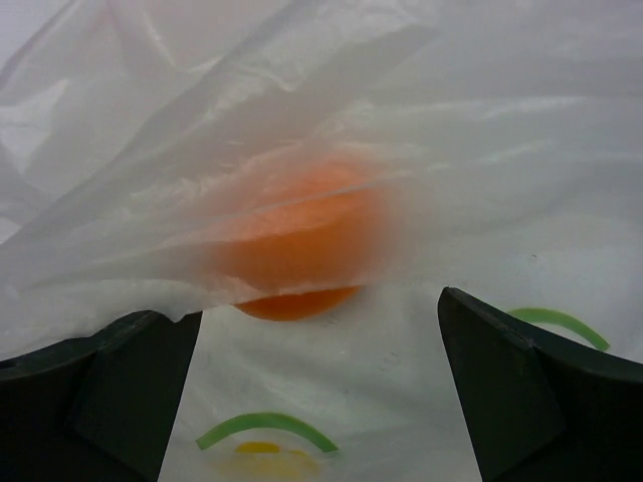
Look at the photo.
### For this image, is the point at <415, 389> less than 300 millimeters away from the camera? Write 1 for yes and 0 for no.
1

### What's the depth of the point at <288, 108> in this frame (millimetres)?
The point at <288, 108> has a depth from the camera of 213 millimeters.

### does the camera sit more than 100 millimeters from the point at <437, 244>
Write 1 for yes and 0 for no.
1

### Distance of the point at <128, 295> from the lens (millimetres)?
From where the picture was taken, the point at <128, 295> is about 208 millimeters away.

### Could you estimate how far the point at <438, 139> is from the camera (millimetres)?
The picture puts the point at <438, 139> at a depth of 206 millimeters.

